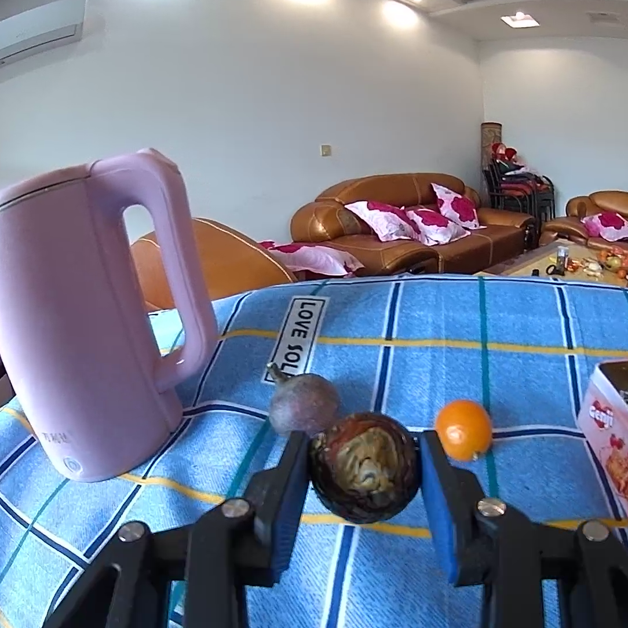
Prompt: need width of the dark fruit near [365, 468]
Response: Side to side, the width of the dark fruit near [365, 468] is about 1.4 in.

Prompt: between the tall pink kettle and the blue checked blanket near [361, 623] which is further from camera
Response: Between the tall pink kettle and the blue checked blanket, the object deeper in the scene is the tall pink kettle.

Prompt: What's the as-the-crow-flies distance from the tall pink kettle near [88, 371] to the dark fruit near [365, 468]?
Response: The distance of the tall pink kettle near [88, 371] from the dark fruit near [365, 468] is about 7.7 in.

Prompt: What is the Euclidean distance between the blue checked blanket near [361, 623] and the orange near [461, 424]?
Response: Measured point to point, the blue checked blanket near [361, 623] and the orange near [461, 424] are 4.9 in apart.

